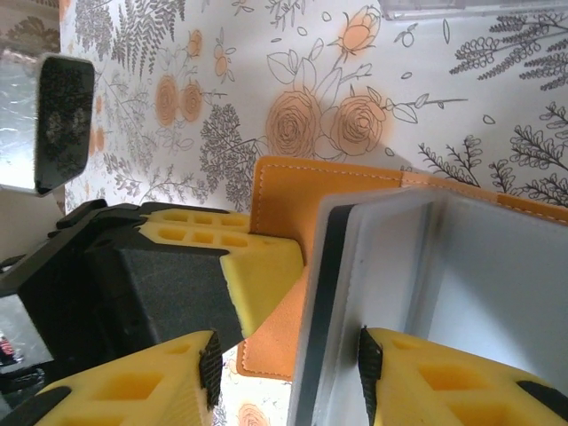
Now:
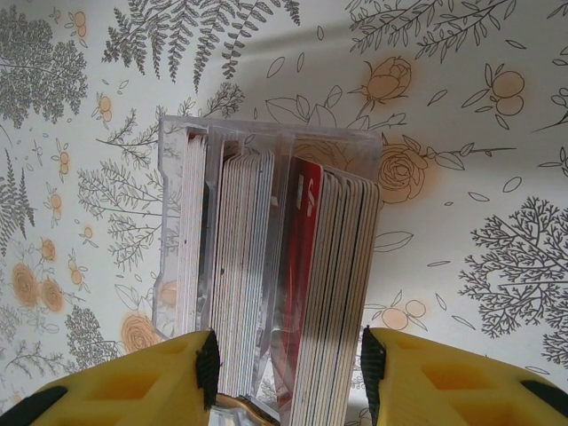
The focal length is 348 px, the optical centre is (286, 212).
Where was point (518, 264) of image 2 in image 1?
out of view
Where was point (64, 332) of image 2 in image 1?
[198, 145]
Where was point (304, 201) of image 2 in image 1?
moved
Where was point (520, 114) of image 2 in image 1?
out of view
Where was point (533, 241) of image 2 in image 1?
out of view
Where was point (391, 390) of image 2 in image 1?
on the gripper
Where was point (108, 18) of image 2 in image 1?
out of view
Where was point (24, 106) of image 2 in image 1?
out of view
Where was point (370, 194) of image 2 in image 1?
moved
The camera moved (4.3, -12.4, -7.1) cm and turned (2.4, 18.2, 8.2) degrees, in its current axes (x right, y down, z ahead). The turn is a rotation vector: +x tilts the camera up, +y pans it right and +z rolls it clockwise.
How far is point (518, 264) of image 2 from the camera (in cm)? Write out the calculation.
Same point in image 1: out of view, so can't triangulate
Depth ≈ 13.5 cm
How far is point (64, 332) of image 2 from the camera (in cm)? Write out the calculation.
Same point in image 1: (198, 145)
Lens distortion: small
Corrected for the turn = (198, 145) rotated by (-2.4, -18.2, -8.2) degrees = (57, 175)
Parallax in y = 175 − 332 = -157 px
Pixels from centre = 175 − 212 = -37 px
Depth = (focal length × move down − pixels from centre × move ahead) / parallax = (348 × (-12.4) − (-37) × (-7.1)) / (-157) = (-4315.2 − 262.7) / (-157) = -4577.9 / (-157) = 29.2 cm
